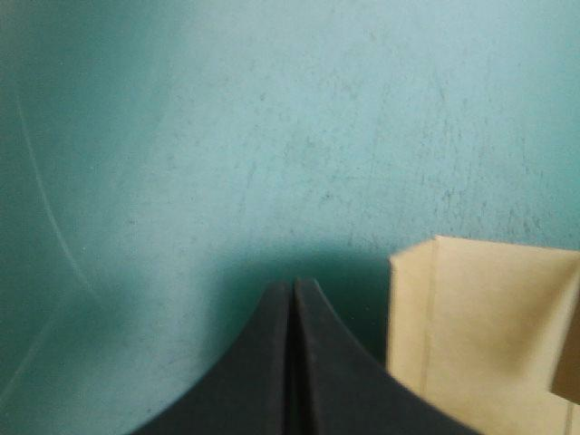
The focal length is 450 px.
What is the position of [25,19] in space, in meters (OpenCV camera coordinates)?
(-0.138, -0.094, 0.241)

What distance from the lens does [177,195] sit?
26.2 centimetres

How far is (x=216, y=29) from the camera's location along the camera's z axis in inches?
11.44

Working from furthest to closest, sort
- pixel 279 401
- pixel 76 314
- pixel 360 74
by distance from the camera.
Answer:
pixel 360 74 > pixel 76 314 > pixel 279 401

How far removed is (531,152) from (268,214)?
27.6 centimetres

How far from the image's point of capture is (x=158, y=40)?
0.272 m

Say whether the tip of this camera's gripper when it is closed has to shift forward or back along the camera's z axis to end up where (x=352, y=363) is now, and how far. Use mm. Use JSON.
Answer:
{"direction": "back", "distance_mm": 43}

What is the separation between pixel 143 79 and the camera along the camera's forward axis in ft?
0.867

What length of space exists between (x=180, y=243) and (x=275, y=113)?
0.107 m

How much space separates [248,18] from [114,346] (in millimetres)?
219

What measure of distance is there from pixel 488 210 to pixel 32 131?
33.7cm

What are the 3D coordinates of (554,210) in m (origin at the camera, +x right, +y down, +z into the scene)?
(0.247, 0.014, 0.418)

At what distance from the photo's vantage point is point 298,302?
0.102 m

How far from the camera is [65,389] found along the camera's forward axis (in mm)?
222

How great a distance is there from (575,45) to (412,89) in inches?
9.72

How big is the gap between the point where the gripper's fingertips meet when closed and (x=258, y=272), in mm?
159

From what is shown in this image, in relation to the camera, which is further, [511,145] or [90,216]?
[511,145]

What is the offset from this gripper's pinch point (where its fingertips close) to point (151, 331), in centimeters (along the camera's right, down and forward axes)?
(-7.4, 4.2, 12.4)

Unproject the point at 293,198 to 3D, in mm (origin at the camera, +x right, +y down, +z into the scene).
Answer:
(5, 3, 296)

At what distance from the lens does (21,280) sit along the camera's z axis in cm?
22.1

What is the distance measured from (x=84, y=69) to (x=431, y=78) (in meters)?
0.264

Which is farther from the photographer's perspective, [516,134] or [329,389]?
[516,134]

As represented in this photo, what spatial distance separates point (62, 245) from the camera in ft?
0.759

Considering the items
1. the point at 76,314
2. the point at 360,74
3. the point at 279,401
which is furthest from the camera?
the point at 360,74

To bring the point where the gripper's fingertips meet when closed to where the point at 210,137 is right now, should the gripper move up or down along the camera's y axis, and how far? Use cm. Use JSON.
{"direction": "up", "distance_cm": 6.7}

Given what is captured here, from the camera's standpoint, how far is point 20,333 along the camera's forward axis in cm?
21.7

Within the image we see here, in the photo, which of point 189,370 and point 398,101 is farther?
point 398,101
